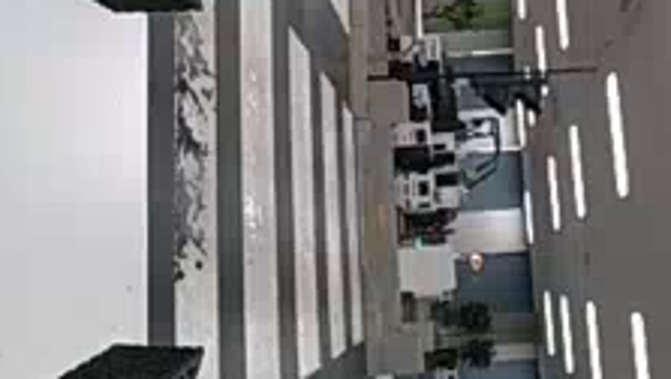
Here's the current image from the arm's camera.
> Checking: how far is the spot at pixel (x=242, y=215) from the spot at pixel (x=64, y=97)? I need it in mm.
~2713 mm
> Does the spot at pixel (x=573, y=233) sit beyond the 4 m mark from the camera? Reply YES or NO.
YES
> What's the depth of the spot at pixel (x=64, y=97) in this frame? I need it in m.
~0.541 m
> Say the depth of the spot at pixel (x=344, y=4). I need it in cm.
~654.1 cm
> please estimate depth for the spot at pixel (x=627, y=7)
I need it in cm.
~550.0 cm
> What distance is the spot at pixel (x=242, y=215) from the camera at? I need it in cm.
~323.8 cm
